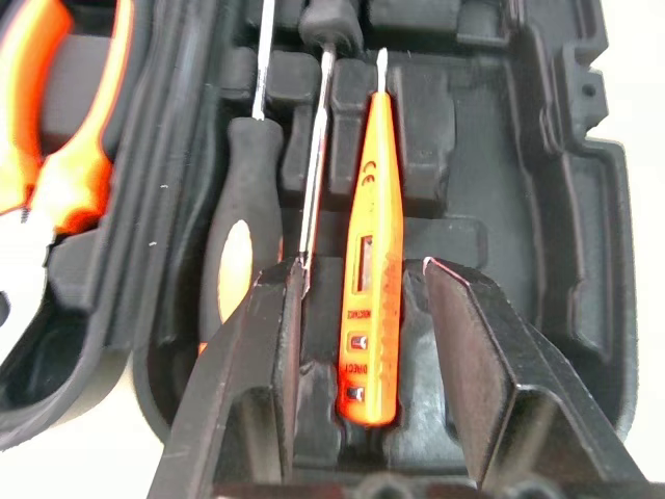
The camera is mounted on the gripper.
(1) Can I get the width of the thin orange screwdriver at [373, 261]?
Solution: 1.7 centimeters.
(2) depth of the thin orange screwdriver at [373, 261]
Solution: 12.1 centimeters.
